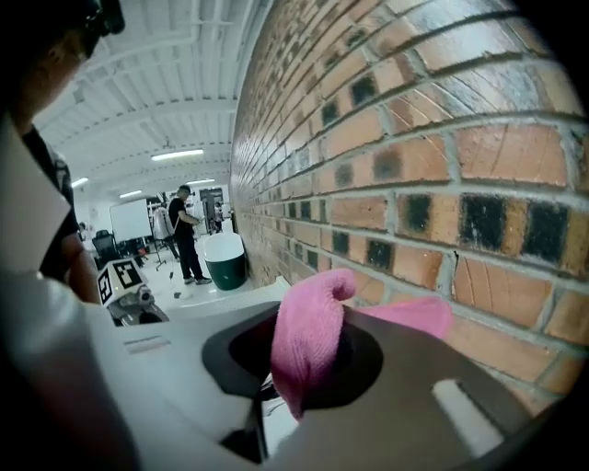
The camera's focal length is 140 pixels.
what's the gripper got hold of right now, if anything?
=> It's holding or touching a piece of pink fabric.
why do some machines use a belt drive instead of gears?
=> Belts run quieter, absorb shock and can carry power between shafts that are far apart.
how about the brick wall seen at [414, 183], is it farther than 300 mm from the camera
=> no
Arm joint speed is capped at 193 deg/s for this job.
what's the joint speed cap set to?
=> 193 deg/s
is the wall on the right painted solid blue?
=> No, it's bare brick.
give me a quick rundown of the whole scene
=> A wrist or gripper camera looks into a bright indoor workspace with a white ceiling and a brick wall along the right side. Pink cloth is at the gripper in the foreground, and a person is close by on the left. Further back, another person in dark clothes stands near a green and white container.
